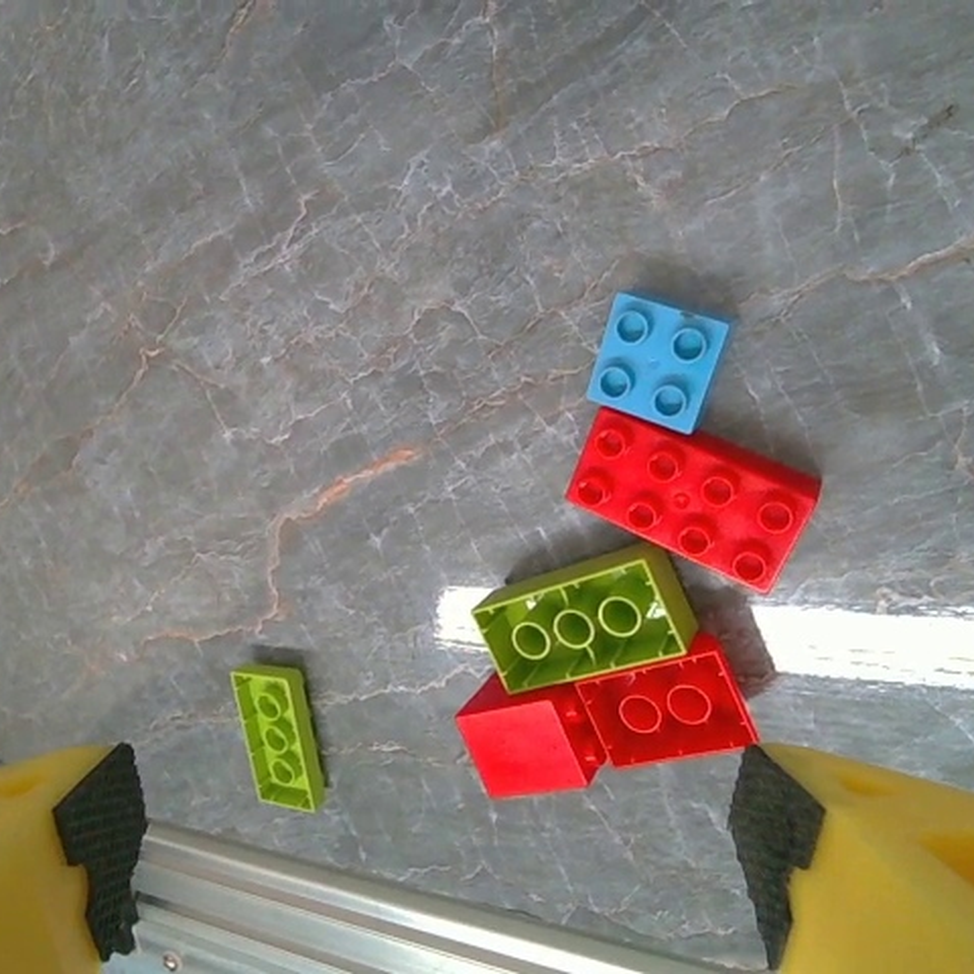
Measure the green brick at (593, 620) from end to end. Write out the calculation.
Physical size ≈ 6.7 cm
Edge pixels: (492, 653), (683, 591)
Size in the image = sqrt((683 - 492)^2 + (653 - 591)^2) = 201 px
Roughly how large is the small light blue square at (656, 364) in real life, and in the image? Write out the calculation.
Physical size ≈ 3.1 cm
Edge pixels: (641, 418), (673, 309)
Size in the image = sqrt((673 - 641)^2 + (418 - 309)^2) = 114 px
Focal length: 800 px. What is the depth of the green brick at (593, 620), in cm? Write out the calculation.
Depth = focal length * physical size / size in the image = 800 * 6.7 / 201 = 26.7 cm
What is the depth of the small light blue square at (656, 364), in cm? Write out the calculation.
Depth = focal length * physical size / size in the image = 800 * 3.1 / 114 = 21.8 cm
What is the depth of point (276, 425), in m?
0.314
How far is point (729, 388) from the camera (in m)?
0.230
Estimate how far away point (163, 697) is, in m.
0.393
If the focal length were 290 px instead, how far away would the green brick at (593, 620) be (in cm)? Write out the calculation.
Depth = focal length * physical size / size in the image = 290 * 6.7 / 201 = 9.7 cm
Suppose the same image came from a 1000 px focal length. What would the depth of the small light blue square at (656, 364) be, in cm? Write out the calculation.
Depth = focal length * physical size / size in the image = 1000 * 3.1 / 114 = 27.2 cm
